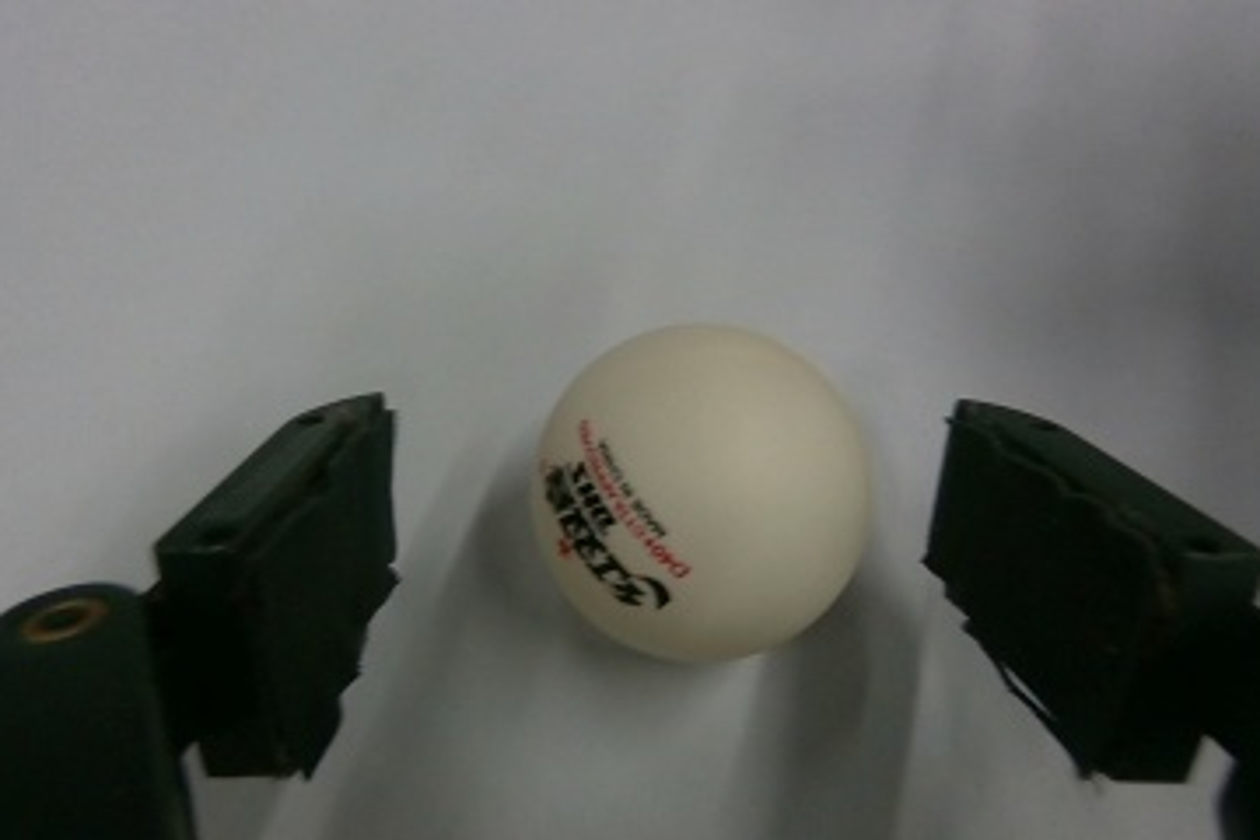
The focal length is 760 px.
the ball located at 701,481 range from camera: 7.2 centimetres
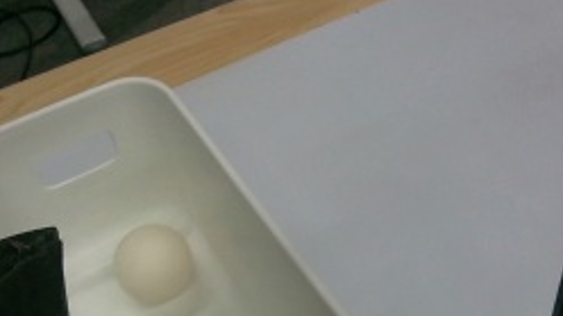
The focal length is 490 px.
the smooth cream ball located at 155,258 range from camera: 24.2 centimetres
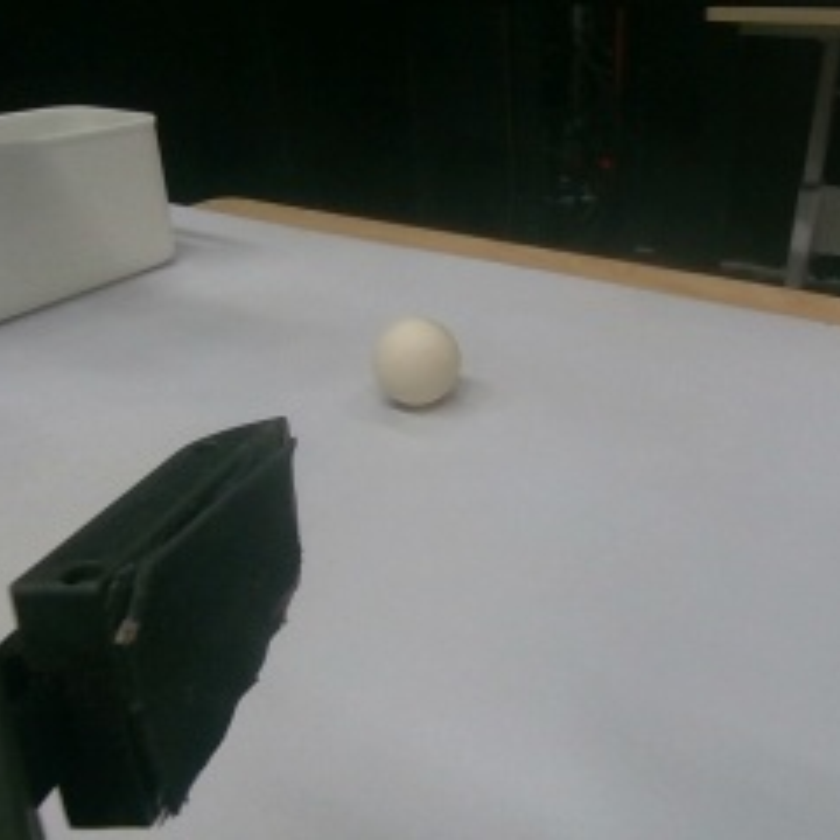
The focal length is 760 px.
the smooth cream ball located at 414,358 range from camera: 32.6 centimetres
